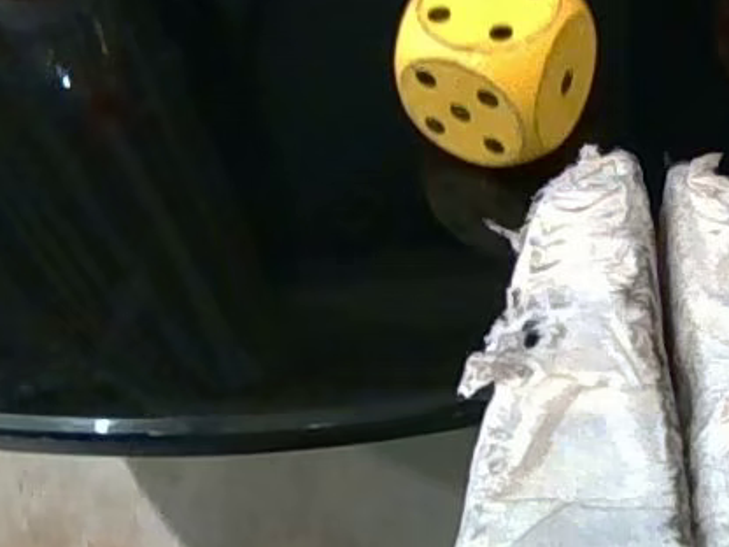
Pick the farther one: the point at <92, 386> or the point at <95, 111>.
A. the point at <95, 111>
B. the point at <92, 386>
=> A
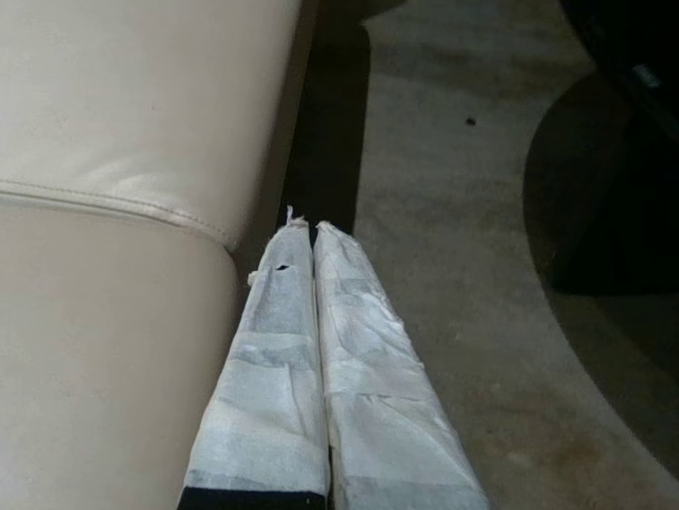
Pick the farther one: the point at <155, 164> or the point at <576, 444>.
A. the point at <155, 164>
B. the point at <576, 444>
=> B
